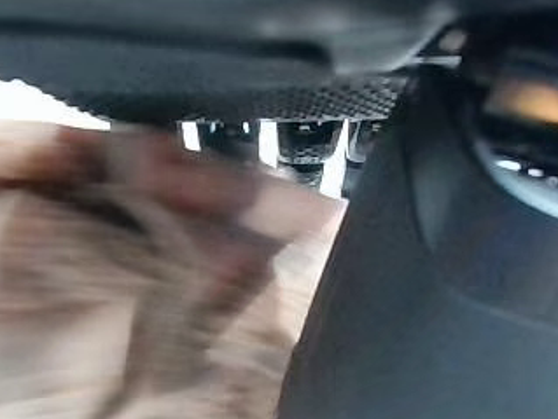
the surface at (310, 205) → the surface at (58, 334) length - 6cm.
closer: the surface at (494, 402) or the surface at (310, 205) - The surface at (494, 402).
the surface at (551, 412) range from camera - 6cm.
